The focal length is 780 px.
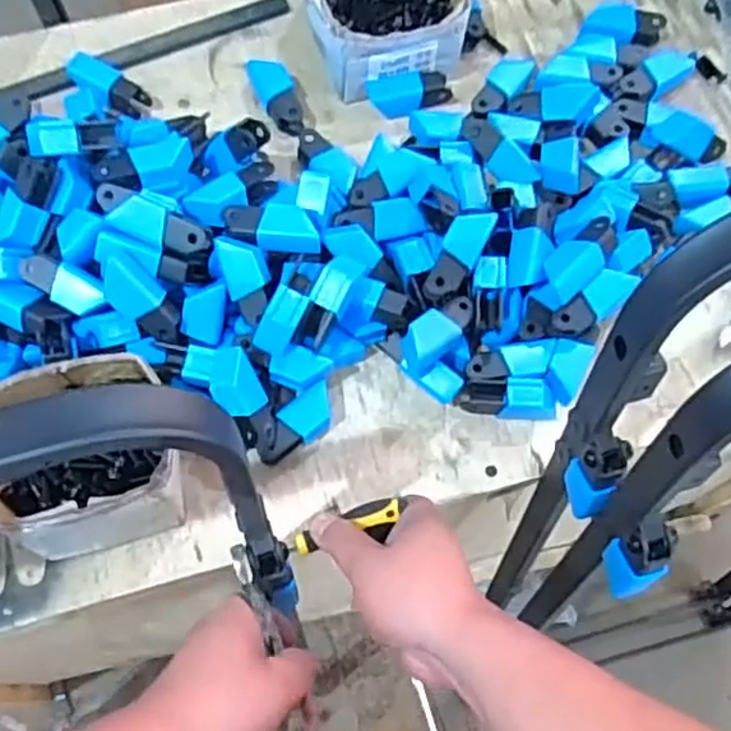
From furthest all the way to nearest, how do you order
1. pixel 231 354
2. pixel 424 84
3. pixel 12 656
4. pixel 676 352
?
pixel 12 656 > pixel 424 84 > pixel 676 352 > pixel 231 354

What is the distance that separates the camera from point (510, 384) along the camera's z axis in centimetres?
69.8

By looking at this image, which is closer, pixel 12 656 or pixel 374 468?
pixel 374 468

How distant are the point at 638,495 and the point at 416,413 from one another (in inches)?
9.25

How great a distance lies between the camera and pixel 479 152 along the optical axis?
81.0 centimetres

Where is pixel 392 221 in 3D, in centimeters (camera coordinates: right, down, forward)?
(2.4, -13.1, 73.9)

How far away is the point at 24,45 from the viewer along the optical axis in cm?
88.0

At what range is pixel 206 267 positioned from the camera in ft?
2.338

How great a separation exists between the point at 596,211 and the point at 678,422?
33.5cm

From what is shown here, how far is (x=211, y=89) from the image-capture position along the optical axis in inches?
33.84

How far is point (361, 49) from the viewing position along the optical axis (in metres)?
0.802

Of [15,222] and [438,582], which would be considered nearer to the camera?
[438,582]

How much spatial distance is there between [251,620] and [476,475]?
28.0cm

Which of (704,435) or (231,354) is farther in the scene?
(231,354)

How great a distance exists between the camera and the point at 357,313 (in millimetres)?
698

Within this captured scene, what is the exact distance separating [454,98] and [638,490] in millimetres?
511

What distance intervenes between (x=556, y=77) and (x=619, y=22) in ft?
0.433

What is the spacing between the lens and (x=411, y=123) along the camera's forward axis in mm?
840

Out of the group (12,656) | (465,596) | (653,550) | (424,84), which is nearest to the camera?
(465,596)

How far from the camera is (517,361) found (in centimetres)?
71.3

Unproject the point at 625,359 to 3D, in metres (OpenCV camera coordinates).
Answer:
(0.162, -0.003, 0.498)

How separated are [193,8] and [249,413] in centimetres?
51.7

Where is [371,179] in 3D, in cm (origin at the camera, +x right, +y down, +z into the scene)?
(0.5, -17.5, 76.4)
